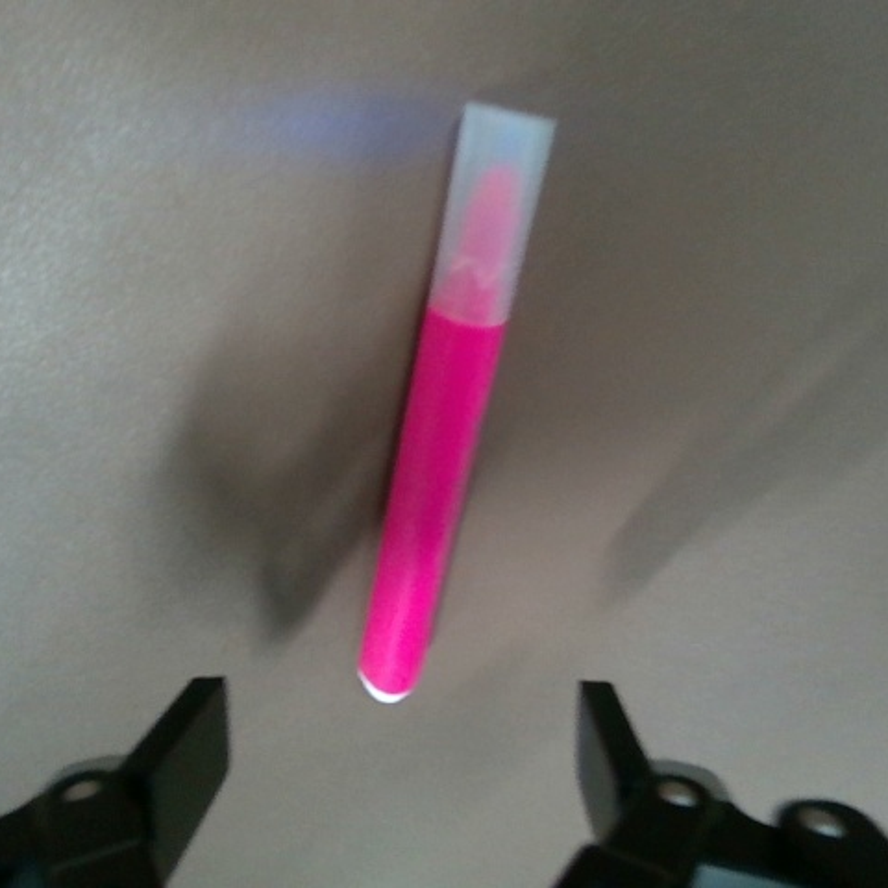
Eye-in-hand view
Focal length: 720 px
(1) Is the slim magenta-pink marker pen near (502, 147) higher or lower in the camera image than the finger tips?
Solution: higher
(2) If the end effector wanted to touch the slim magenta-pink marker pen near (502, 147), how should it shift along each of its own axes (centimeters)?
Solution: right 1.9; up 11.5; back 2.8
